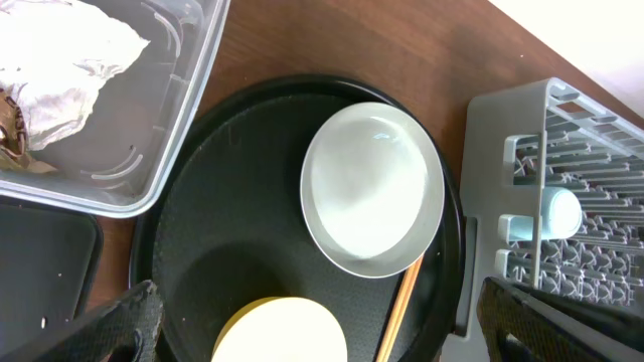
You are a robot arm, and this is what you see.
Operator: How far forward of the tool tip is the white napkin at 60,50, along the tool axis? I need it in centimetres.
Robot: Approximately 16.7 cm
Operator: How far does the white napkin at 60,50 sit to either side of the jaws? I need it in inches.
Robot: 7.1 in left
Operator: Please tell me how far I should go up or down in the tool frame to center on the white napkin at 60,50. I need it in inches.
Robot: 2.2 in up
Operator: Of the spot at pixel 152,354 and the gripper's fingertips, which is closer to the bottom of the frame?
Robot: The spot at pixel 152,354
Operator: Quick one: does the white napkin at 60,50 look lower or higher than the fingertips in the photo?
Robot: Higher
